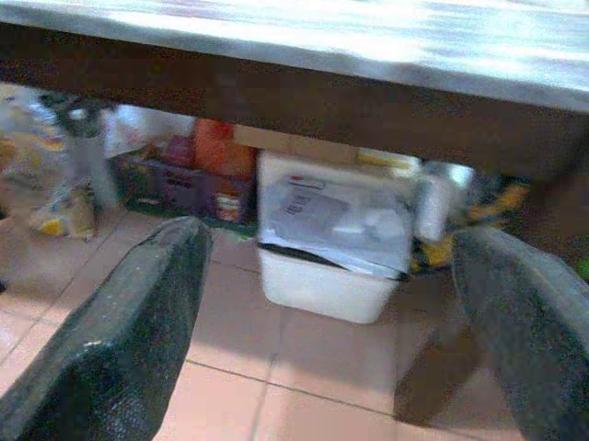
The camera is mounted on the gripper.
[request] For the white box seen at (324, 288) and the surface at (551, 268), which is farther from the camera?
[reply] the white box seen at (324, 288)
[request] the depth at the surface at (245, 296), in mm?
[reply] 969 mm
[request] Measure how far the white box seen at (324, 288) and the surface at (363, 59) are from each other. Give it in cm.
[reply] 63.2 cm
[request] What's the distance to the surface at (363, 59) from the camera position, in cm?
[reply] 29.2 cm
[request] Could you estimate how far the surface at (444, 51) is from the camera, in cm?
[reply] 30.7 cm
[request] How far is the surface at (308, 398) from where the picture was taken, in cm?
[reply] 80.2 cm
